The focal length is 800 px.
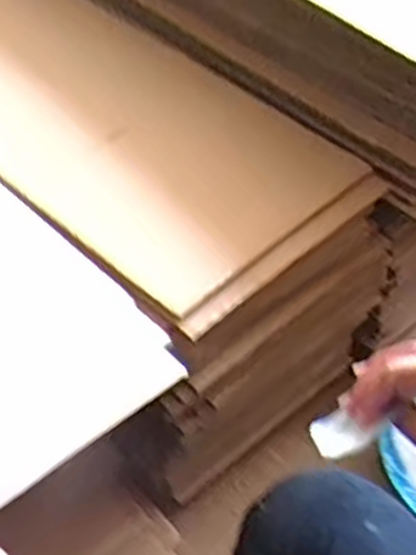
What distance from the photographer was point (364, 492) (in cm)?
67.4

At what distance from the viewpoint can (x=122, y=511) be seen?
0.735 metres

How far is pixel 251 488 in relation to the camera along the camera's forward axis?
0.825m

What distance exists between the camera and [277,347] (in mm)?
722

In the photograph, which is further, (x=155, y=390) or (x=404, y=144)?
(x=404, y=144)

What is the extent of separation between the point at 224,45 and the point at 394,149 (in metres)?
0.229

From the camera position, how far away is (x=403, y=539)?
62.8 centimetres

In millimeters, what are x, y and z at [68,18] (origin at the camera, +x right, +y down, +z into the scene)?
(-161, -298, 910)

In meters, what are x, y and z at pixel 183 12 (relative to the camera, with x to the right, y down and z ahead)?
(-0.028, -0.295, 0.887)

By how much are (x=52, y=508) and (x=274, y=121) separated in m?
0.438

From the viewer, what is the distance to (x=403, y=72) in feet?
2.398

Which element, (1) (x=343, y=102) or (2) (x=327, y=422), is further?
(1) (x=343, y=102)

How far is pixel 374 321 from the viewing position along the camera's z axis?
87.1cm

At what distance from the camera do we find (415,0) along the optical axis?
111.4 centimetres

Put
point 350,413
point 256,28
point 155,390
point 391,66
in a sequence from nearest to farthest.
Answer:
1. point 155,390
2. point 350,413
3. point 391,66
4. point 256,28

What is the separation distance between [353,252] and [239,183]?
0.146 metres

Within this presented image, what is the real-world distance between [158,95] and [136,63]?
4.4cm

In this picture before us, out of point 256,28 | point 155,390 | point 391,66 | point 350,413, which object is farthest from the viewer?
point 256,28

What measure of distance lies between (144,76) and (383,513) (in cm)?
49.2

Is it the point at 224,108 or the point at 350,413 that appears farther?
the point at 224,108

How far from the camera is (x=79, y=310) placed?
574 mm

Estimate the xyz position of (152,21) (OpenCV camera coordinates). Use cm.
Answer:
(-6.5, -29.8, 92.4)

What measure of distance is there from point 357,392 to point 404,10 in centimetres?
75.7
